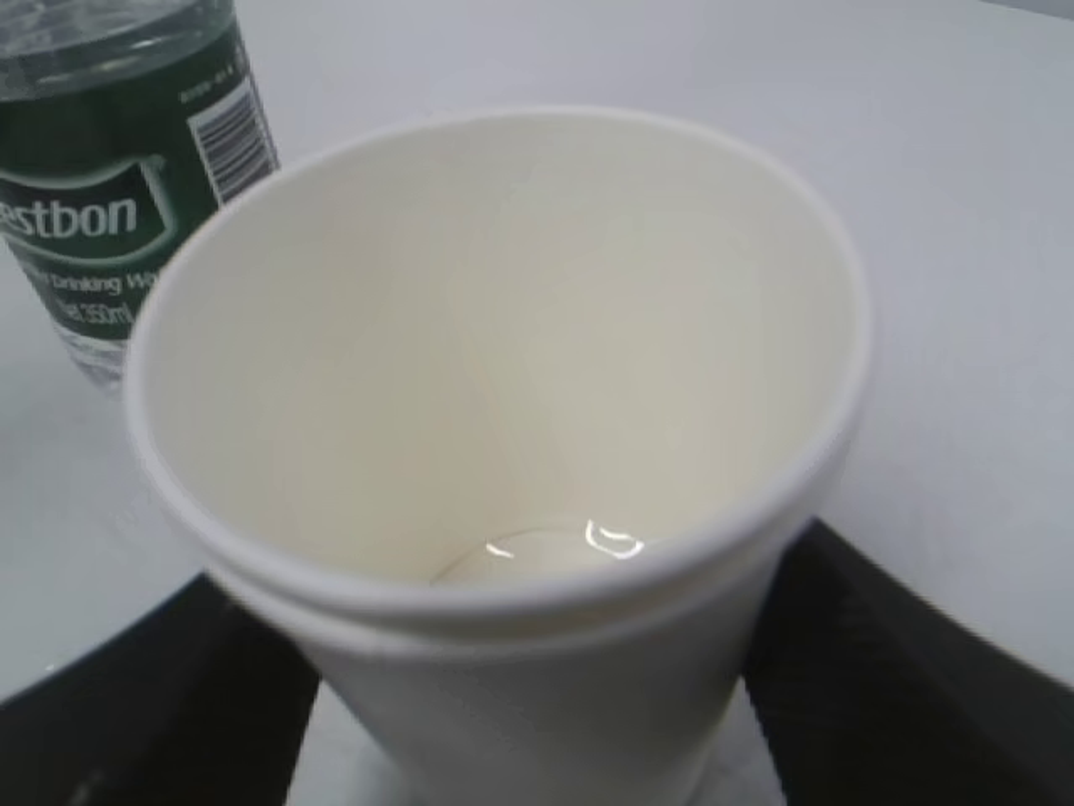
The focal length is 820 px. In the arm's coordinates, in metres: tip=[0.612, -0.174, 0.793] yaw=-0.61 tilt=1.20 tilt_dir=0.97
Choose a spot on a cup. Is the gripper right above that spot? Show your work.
Cup: at (505, 336)
Going straight down, the gripper lands at: (535, 651)
Gap right in the image ≈ -0.003 m
Gap up in the image ≈ 0.022 m
Image right, in the arm's axes = (cos(yaw), sin(yaw)) = (cos(-0.61), sin(-0.61)) = (0.820, -0.573)
Image up, in the arm's axes = (-sin(yaw), cos(yaw)) = (0.573, 0.820)
Move = gap right × image right + gap up × image up = -0.003 × (0.820, -0.573) + 0.022 × (0.573, 0.820) = (0.010, 0.020) m
Goal = tip + move = (0.612, -0.174) + (0.010, 0.020) = (0.622, -0.154) m
Distance to move = √(0.010² + 0.020²) = 0.022 m
Lined up (within 0.02 m)? 0.022 ≥ 0.02, so no
